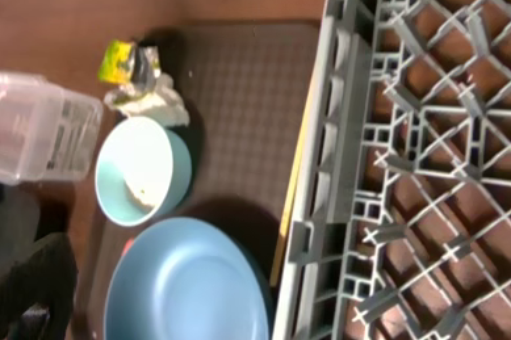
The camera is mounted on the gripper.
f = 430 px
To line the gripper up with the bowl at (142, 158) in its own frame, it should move 18.7 centimetres left and 18.8 centimetres down.
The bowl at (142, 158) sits 44.9 centimetres from the gripper's fingertips.
